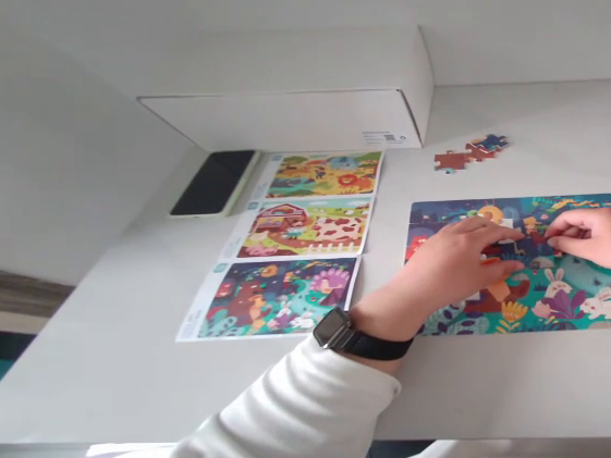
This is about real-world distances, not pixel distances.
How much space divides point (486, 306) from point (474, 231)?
112 millimetres

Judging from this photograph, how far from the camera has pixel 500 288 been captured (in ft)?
1.106

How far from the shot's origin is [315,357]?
1.006ft

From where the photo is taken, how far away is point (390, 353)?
0.302 m

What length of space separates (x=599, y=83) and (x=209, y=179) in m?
0.700

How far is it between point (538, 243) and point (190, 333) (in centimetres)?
41.1

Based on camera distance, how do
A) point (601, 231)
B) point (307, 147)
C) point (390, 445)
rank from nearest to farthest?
point (601, 231) < point (390, 445) < point (307, 147)

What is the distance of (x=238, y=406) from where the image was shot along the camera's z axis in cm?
32.3

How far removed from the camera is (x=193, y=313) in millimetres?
511

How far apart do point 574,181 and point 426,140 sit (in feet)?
0.831

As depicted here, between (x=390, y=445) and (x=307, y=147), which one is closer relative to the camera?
(x=390, y=445)

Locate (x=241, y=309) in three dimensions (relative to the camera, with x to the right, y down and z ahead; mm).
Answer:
(-65, 121, 481)

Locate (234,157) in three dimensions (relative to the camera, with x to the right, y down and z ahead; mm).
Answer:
(-97, -148, 682)

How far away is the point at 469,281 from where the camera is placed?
29.7 cm

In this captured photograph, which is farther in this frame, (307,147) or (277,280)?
(307,147)

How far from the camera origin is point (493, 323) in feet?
1.045

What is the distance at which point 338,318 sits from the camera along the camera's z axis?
31.9cm

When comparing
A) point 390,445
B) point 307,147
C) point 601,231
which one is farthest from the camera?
point 307,147

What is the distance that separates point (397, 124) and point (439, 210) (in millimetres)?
193

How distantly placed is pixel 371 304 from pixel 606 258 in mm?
225

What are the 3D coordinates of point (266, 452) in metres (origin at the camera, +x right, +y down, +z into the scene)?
(-0.025, 0.207, 0.283)

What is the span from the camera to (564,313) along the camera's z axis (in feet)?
0.929
